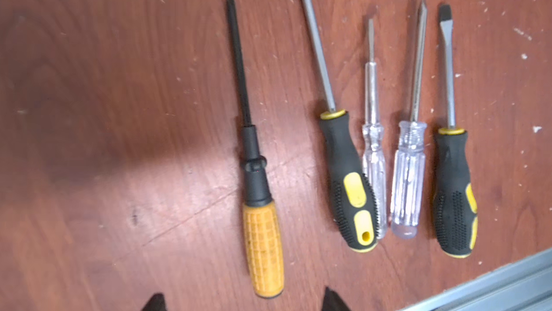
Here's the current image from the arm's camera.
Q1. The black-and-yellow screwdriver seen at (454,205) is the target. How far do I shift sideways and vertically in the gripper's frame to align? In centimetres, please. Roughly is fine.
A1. Right by 14 centimetres / down by 4 centimetres

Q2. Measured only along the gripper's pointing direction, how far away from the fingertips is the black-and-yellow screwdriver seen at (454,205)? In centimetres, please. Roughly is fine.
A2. 10 centimetres

